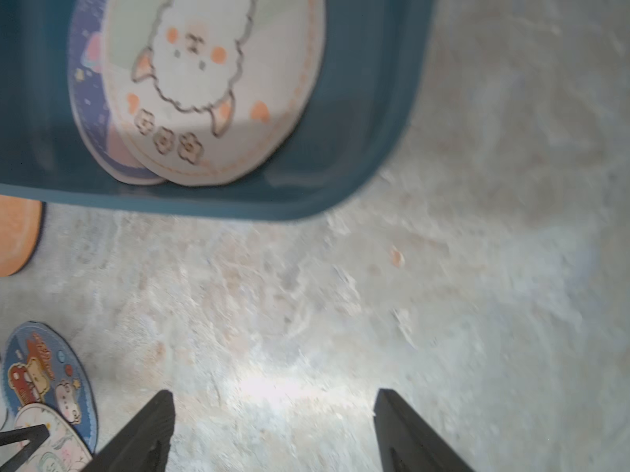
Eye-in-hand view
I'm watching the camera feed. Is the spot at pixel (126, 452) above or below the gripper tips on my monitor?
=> below
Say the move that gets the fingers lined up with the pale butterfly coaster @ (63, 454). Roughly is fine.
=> left by 27 cm; down by 28 cm
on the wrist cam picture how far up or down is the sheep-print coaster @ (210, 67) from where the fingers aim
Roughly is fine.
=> up by 11 cm
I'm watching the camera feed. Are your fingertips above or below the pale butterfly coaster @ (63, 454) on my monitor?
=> above
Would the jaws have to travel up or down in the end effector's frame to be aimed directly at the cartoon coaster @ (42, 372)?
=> down
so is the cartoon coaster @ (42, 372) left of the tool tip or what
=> yep
